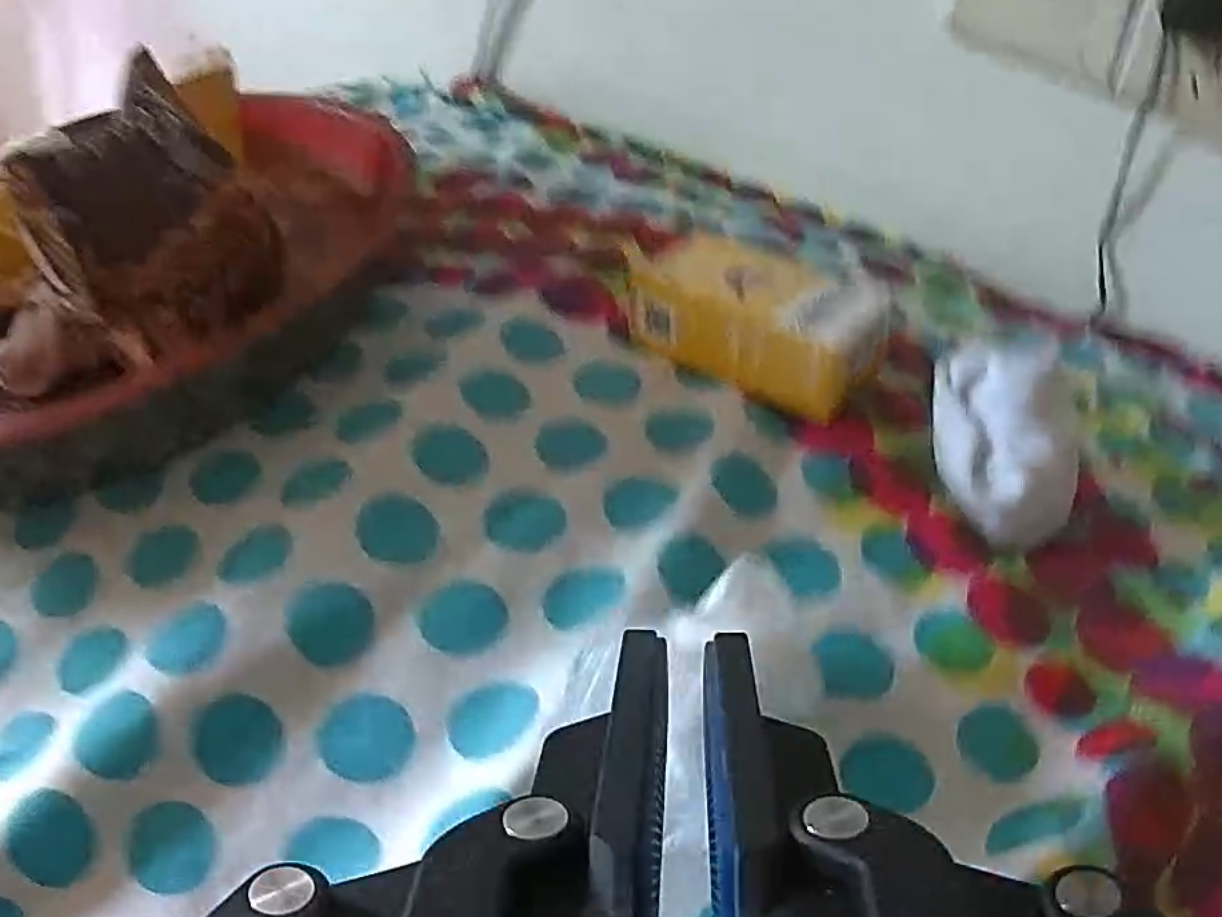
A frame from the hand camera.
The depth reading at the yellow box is 28 centimeters.
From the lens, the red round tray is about 21 centimeters away.
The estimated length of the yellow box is 9 centimeters.
